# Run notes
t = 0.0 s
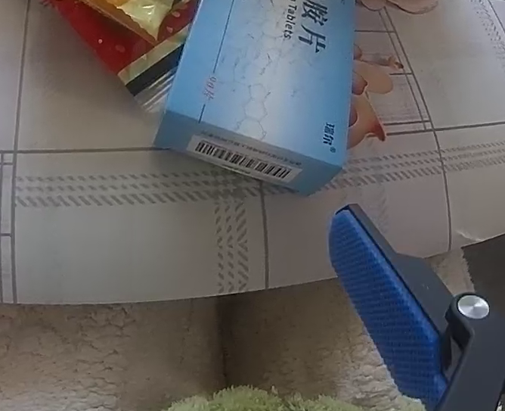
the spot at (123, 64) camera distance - 18.6 centimeters
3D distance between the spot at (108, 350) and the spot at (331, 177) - 12.0 centimeters
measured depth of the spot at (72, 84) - 18.9 centimeters
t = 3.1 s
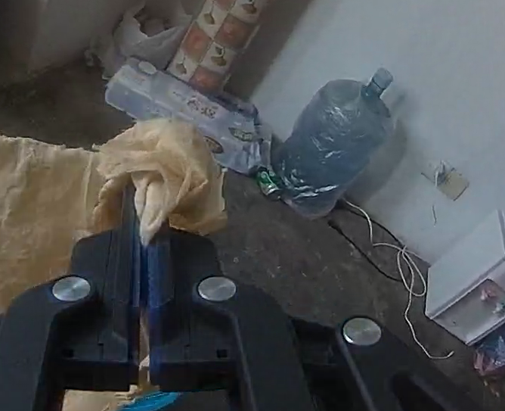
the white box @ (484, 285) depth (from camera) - 142.3 centimeters
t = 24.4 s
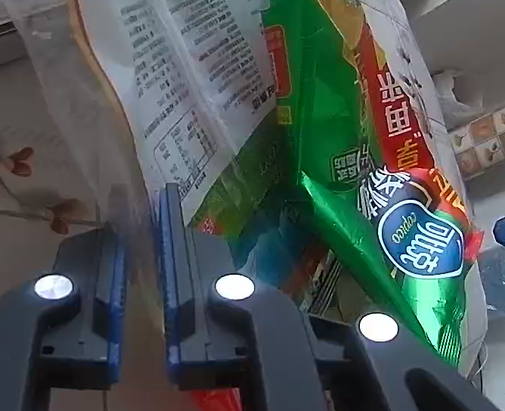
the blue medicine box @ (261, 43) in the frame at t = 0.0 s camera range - 17.9 centimeters
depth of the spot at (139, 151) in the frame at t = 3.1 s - 11.9 centimeters
